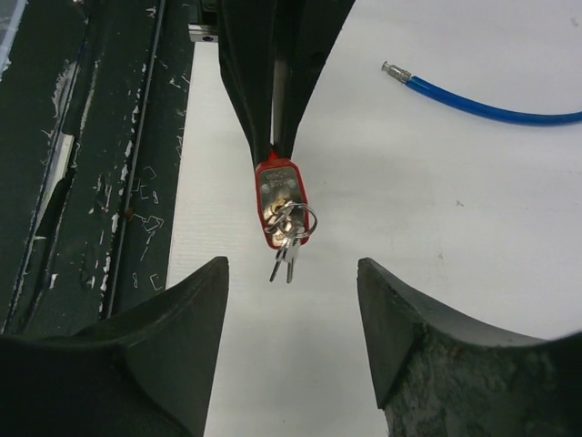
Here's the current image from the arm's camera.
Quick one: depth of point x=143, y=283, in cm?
29.2 centimetres.

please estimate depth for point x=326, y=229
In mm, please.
Somewhere near 316 millimetres.

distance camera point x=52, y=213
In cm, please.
The depth is 28.2 centimetres.

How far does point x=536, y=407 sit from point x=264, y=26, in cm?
14.7 centimetres or so.

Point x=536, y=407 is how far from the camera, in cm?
Close to 4.4 centimetres.

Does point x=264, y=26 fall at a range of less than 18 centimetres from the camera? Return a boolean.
true

